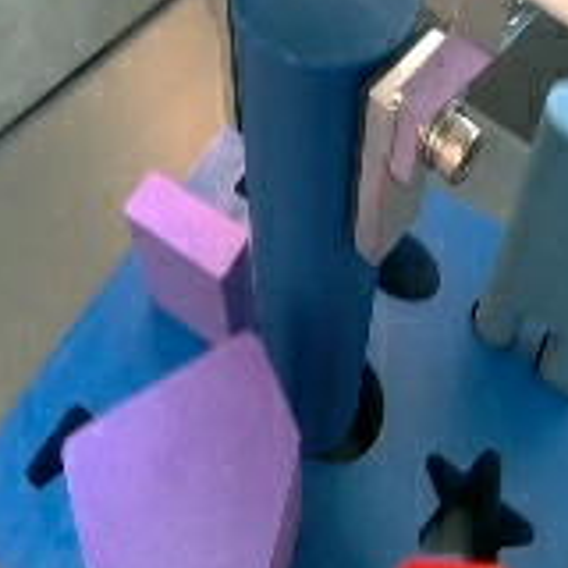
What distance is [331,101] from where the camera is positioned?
10.7 cm

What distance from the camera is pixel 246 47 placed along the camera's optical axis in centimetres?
10.9

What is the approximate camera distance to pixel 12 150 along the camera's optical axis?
1.281 ft

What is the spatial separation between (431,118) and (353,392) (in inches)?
4.42

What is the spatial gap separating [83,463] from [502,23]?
0.372 feet

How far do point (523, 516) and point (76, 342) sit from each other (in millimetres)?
206

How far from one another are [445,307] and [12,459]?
7.96 inches

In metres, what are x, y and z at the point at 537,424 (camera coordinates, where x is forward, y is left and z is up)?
(0.238, -0.110, -0.045)

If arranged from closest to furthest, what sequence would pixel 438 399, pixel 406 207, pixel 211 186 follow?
1. pixel 406 207
2. pixel 438 399
3. pixel 211 186

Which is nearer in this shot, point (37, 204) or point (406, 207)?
point (406, 207)

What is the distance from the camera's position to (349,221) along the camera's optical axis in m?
0.134

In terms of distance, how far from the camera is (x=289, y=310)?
0.527ft

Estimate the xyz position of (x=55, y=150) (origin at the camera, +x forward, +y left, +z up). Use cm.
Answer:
(38.8, 16.1, 7.0)

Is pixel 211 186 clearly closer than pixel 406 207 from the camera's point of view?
No

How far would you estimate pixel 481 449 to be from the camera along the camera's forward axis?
0.235 m

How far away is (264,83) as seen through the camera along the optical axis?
0.361ft

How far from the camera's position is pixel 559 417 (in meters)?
0.239

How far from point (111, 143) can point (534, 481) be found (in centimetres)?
30.8

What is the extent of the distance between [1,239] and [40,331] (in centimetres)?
6.5

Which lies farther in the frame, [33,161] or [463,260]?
[33,161]

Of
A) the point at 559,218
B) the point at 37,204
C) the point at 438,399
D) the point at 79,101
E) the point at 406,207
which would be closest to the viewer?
the point at 406,207

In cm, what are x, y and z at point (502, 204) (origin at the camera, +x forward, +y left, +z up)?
(35.3, -14.0, 3.9)

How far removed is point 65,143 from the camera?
0.391 m
